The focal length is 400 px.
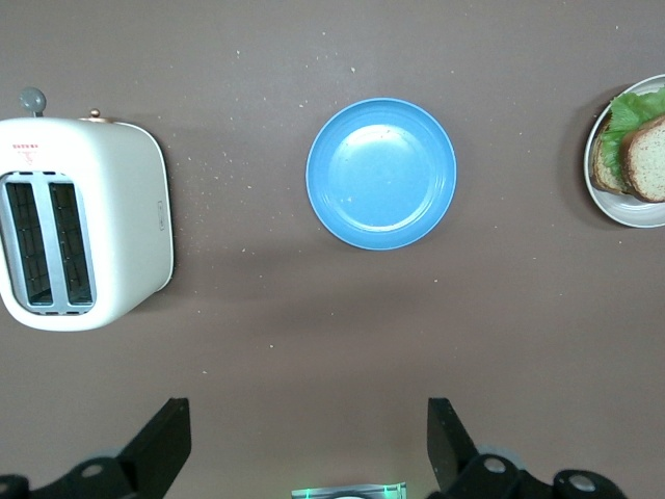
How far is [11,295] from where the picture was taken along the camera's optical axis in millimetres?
416

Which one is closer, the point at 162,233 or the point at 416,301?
the point at 162,233

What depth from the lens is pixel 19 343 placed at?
0.606 meters

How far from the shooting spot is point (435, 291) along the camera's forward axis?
1.962ft

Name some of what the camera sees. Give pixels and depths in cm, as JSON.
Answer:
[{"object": "sandwich", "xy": [632, 156], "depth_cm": 49.6}, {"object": "beige plate", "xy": [636, 211], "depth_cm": 56.2}, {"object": "blue plate", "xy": [381, 173], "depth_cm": 54.8}, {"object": "toaster", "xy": [81, 221], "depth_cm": 40.0}]

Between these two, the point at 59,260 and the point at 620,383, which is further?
the point at 620,383

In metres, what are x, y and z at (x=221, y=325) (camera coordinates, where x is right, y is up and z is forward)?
(-0.172, -0.108, 0.605)

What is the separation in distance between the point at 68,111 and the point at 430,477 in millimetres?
779

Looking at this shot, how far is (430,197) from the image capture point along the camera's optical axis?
0.551m

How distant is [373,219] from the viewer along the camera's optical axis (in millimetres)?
562

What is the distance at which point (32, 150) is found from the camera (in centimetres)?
38.1

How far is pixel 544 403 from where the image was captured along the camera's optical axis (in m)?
0.646

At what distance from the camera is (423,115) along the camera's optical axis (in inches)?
20.26

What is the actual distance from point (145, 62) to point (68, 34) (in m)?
0.099

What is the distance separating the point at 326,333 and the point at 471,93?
394 mm

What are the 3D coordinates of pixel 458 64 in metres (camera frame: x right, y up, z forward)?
(0.160, 0.246, 0.522)

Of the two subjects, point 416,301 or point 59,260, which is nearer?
point 59,260

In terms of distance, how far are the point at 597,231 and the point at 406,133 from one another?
0.318 meters
